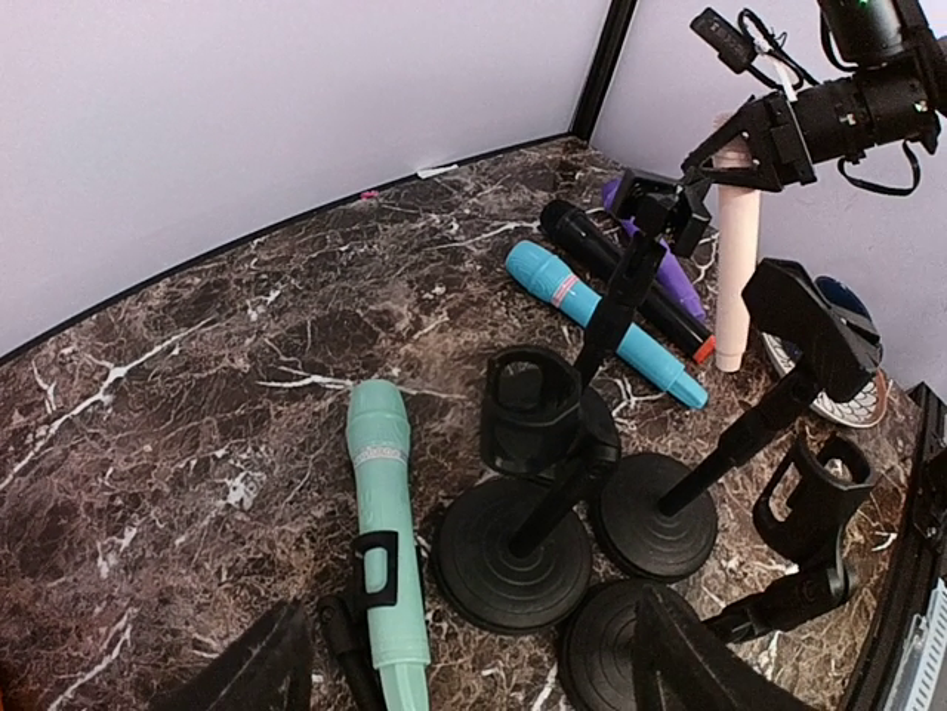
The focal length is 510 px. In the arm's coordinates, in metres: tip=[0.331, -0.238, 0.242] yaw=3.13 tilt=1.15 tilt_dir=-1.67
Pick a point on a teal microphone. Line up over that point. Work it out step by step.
Teal microphone: at (379, 430)
Going straight down, the gripper lands at: (409, 687)
Offset right in the picture ~ -0.027 m
Offset up in the picture ~ 0.162 m
Picture right, in the arm's axes = (cos(yaw), sin(yaw)) = (cos(3.13), sin(3.13)) = (-1.000, 0.012)
Picture up, in the arm's axes = (-sin(yaw), cos(yaw)) = (-0.012, -1.000)
Move = offset right * picture right + offset up * picture up = -0.027 * (-1.000, 0.012) + 0.162 * (-0.012, -1.000) = (0.025, -0.162) m
Goal = tip + move = (0.331, -0.238) + (0.025, -0.162) = (0.356, -0.400) m
Distance to move = sqrt(0.025**2 + (-0.162)**2) = 0.164 m
Lined up before the move (within 0.02 m)? 0.164 >= 0.02, so no
